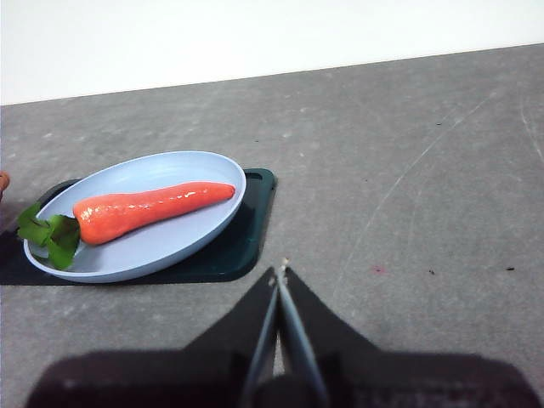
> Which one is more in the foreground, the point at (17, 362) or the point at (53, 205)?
The point at (17, 362) is in front.
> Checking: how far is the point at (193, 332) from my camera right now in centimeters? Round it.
Maybe 26 centimeters.
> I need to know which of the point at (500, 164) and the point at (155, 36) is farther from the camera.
The point at (155, 36), by depth.
